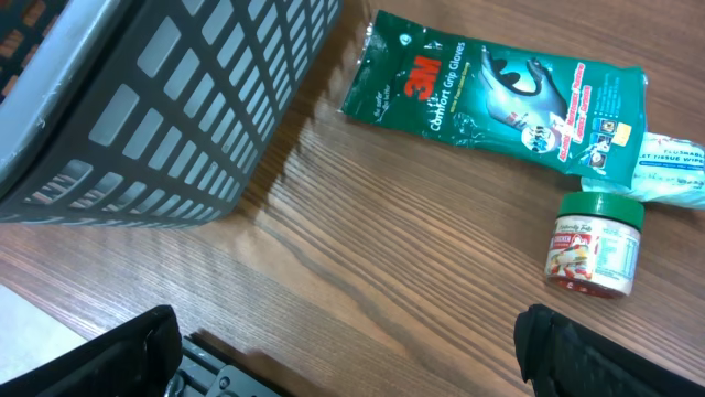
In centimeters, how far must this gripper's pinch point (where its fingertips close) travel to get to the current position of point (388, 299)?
27.7

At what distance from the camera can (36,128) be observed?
11.6 centimetres

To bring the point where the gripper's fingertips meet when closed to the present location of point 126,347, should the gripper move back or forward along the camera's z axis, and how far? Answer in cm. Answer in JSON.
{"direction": "back", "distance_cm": 2.1}

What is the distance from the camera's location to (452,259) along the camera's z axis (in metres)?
0.367

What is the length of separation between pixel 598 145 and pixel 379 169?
0.707 feet

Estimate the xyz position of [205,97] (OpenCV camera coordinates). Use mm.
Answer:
(-88, -61, 213)

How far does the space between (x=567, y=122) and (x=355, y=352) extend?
1.024 feet

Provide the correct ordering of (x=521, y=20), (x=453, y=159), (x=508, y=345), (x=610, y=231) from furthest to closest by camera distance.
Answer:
(x=521, y=20) > (x=453, y=159) > (x=508, y=345) > (x=610, y=231)

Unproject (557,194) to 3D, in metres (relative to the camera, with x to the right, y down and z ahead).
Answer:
(0.218, -0.005, 0.378)

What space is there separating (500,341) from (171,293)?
0.337 m

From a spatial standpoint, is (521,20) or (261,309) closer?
(261,309)

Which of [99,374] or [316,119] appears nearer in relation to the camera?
[99,374]

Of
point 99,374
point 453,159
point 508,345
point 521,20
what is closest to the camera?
point 99,374

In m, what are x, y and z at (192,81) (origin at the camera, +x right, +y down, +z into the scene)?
(-0.088, -0.065, 0.194)

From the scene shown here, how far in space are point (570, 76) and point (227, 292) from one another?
1.393 ft

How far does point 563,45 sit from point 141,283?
0.544 metres

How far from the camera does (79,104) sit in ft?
0.433

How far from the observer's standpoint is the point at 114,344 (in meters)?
0.072

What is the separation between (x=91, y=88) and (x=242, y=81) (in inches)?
4.80

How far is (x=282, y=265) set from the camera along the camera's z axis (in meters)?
0.372

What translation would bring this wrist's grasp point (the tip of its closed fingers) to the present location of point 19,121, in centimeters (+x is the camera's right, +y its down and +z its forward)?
(-10.7, -5.9, 2.0)

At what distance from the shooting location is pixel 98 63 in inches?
4.78

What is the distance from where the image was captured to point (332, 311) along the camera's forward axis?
0.361 metres

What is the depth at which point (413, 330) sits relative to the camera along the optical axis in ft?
1.162

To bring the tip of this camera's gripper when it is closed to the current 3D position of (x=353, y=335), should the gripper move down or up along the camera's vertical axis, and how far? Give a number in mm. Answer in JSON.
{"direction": "down", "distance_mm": 102}

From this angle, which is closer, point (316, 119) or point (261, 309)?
point (261, 309)

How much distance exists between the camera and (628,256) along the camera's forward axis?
303mm
